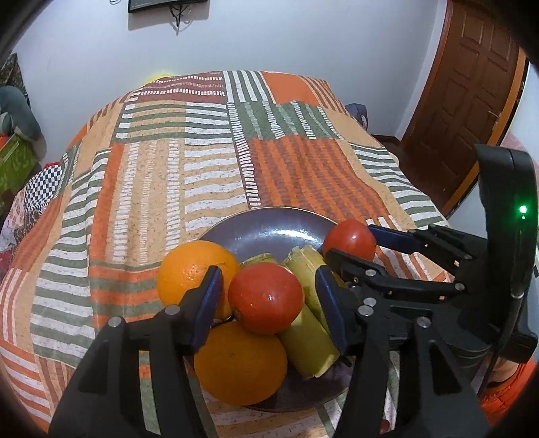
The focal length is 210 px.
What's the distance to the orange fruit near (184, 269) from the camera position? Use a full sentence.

The orange fruit near (184, 269) lies at roughly 4.8 inches from the camera.

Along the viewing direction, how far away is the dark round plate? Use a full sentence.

Seen from the camera, the dark round plate lies at a depth of 8.2 inches.

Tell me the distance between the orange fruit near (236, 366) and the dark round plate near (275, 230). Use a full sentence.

The segment joining the orange fruit near (236, 366) and the dark round plate near (275, 230) has a length of 5.3 inches.

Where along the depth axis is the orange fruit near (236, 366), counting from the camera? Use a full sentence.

The z-distance from the camera to the orange fruit near (236, 366) is 3.9 inches.

